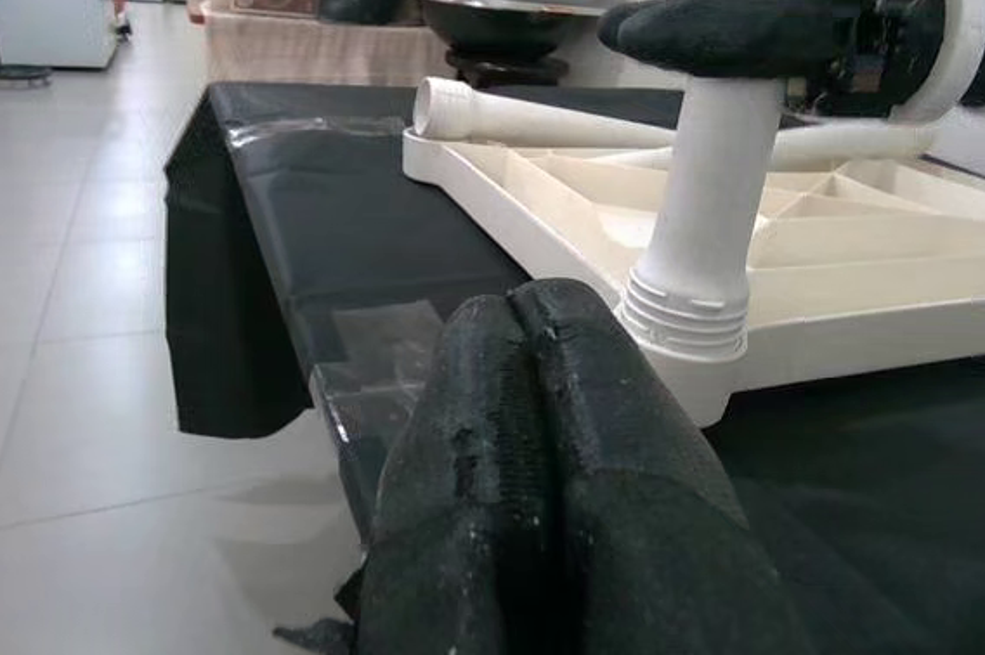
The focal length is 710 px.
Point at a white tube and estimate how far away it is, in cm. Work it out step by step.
Pixel: (450, 110)
Opposite edges: (415, 104), (629, 147)
Apparent size = √((629 - 415)² + (147 - 104)²) = 218 px
Real size ≈ 18.2 cm
Depth = focal length · real size / apparent size = 710 · 18.2 / 218 = 59.3 cm
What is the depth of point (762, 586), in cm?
7.4
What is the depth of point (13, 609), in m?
0.912
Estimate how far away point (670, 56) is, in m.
0.241
